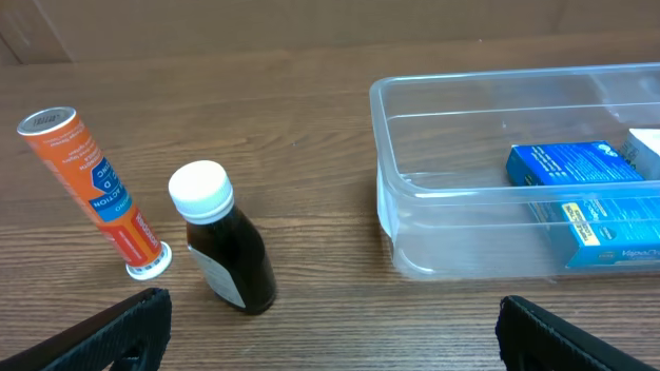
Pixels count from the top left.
Which is closer to the camera if you compare the point at (x=653, y=160) and the point at (x=275, y=333)?
Comparing how far the point at (x=653, y=160) and the point at (x=275, y=333) are from the camera, the nearer is the point at (x=275, y=333).
Let me know whether the point at (x=569, y=223) is farther from the camera than 0.081 metres. True or false?
true
Okay, the point at (x=114, y=201) versus the point at (x=531, y=111): which one's closer to the camera?
In this photo, of the point at (x=114, y=201) and the point at (x=531, y=111), the one closer to the camera is the point at (x=114, y=201).
Which of the point at (x=581, y=122) or the point at (x=426, y=234) is the shorter distance from the camera?
Of the point at (x=426, y=234) and the point at (x=581, y=122), the one nearer the lens is the point at (x=426, y=234).
Please estimate how far the point at (x=581, y=122) lies from the point at (x=275, y=333). A rough figure will do.
The estimated distance from the point at (x=275, y=333) to the point at (x=581, y=122) is 0.30 metres.
